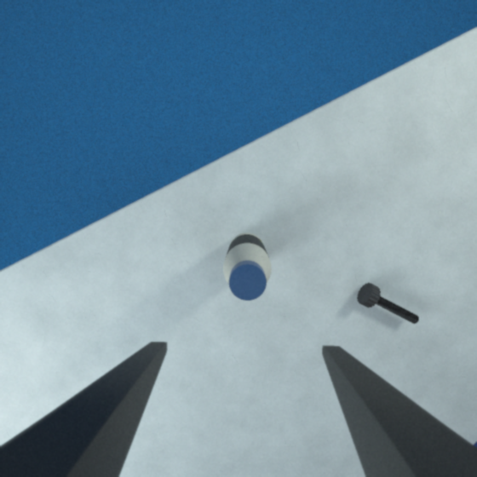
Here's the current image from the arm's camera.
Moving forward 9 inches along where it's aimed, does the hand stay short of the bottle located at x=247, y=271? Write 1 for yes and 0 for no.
0
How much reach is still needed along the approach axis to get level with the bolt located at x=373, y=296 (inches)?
About 8 inches.
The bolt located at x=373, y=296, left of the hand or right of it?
right
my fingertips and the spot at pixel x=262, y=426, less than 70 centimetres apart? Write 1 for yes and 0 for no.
1
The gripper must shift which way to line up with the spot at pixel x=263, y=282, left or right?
Hmm, right.
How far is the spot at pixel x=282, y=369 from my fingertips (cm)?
Approximately 28 centimetres.
